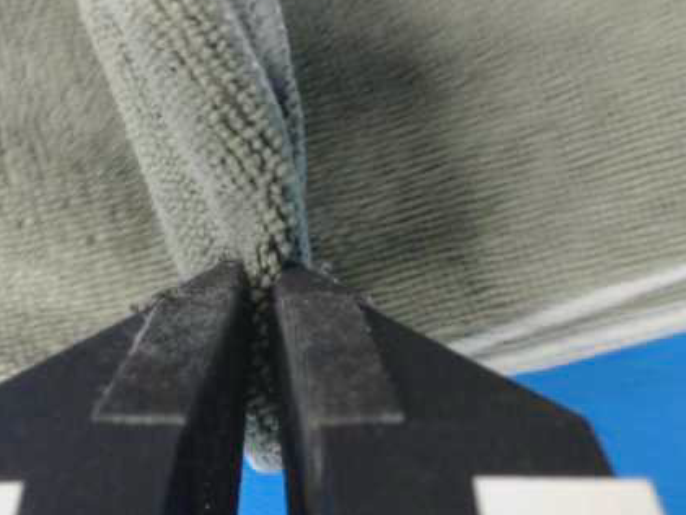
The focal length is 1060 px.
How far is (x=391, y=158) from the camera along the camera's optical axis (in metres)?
0.20

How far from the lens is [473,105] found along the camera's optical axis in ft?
0.66

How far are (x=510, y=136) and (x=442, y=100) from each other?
0.047 feet

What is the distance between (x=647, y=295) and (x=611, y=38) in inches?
1.91

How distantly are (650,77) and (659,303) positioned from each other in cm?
4.2

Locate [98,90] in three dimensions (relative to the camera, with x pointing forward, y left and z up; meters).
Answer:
(0.198, 0.046, 0.032)

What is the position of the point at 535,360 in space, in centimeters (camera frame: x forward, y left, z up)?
(20.4, -3.6, -2.0)

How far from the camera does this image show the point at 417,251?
0.20 metres

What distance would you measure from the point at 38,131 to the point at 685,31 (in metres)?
0.12

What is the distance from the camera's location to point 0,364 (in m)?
0.20

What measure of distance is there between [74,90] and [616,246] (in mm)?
105

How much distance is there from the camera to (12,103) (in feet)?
0.65

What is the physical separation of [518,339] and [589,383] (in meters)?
0.03

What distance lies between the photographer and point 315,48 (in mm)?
200

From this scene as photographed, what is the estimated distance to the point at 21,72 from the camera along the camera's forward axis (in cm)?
19.8

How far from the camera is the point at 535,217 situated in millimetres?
199

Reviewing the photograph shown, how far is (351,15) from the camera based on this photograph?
0.20m

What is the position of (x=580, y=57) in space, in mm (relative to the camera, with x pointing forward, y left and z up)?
(201, -44, 37)
